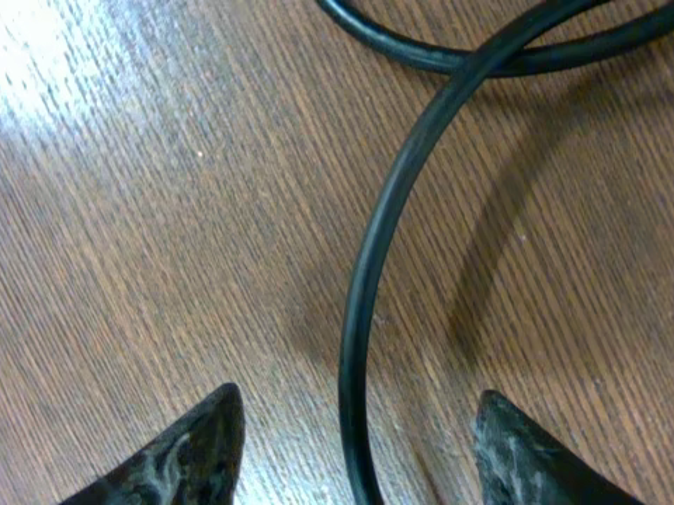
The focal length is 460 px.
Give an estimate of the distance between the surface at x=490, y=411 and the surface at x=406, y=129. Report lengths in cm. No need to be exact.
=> 7 centimeters
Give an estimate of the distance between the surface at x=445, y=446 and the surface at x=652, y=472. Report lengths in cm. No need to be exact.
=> 5 centimeters
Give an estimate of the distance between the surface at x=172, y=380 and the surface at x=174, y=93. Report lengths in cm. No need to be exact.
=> 8 centimeters
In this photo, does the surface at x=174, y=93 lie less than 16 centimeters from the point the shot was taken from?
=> Yes
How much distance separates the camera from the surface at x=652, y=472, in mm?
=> 107 millimeters
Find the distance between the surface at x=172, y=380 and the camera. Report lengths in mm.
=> 124 millimeters
